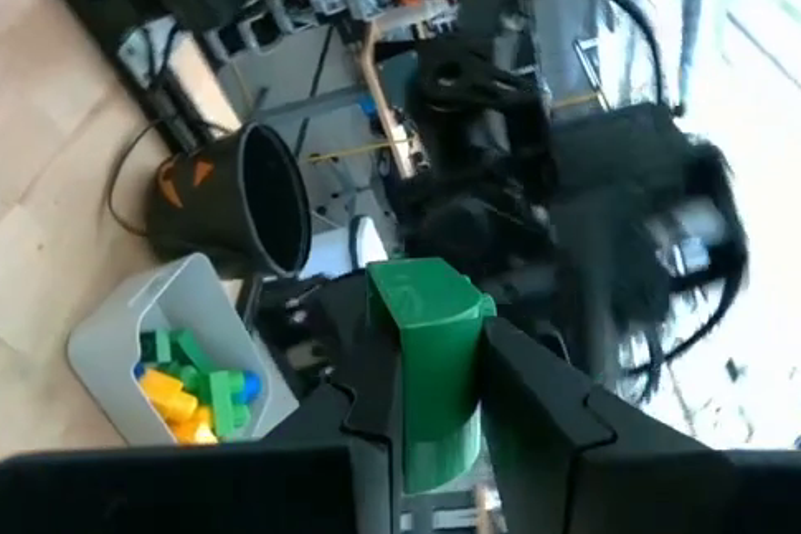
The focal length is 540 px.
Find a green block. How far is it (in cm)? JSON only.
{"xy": [430, 341], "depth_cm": 9.1}
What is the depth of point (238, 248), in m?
0.541
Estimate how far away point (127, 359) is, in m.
0.426
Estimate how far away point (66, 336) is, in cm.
45.3
